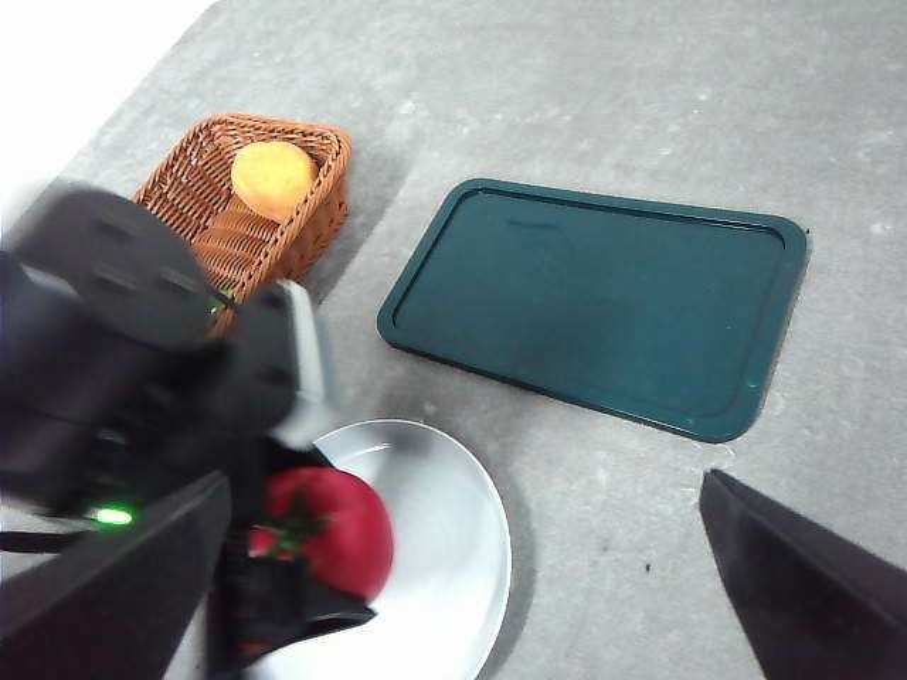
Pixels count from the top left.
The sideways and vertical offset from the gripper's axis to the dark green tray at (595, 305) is 9 centimetres to the right and 6 centimetres down.
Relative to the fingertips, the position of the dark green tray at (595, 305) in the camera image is higher.
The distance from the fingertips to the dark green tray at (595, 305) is 32 centimetres.
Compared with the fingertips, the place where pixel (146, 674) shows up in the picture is lower.
